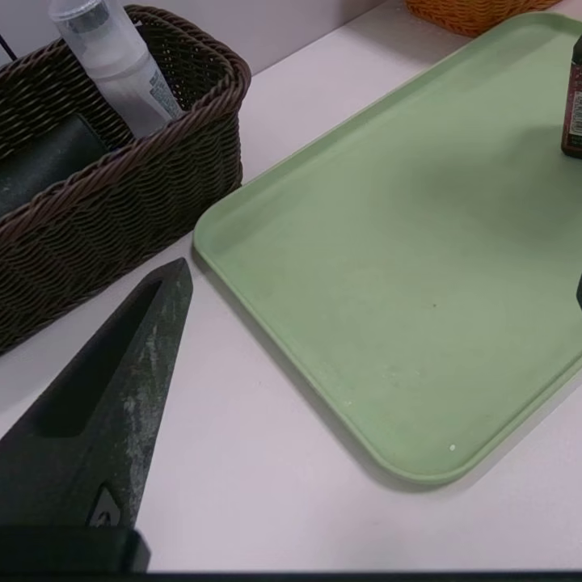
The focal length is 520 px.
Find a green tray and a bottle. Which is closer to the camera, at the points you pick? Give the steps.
Green tray: pixel (402, 247), depth ≈ 35.0 cm
Bottle: pixel (94, 23), depth ≈ 29.2 cm
Compare the depths: 29.2 < 35.0
Answer: bottle
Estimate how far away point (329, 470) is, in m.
0.269
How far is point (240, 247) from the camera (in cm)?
38.2
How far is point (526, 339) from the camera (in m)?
0.290
